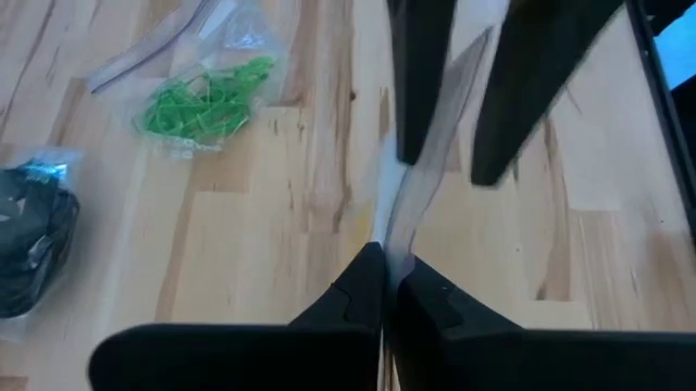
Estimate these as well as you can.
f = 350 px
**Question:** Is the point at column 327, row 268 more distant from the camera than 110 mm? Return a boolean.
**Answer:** True

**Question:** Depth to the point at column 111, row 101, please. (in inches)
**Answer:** 12.2 in

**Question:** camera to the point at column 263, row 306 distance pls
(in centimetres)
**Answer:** 25.5 cm

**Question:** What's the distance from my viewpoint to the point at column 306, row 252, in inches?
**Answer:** 10.6 in

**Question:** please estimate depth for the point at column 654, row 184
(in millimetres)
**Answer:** 293 mm

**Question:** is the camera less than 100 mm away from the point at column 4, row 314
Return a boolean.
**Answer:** False

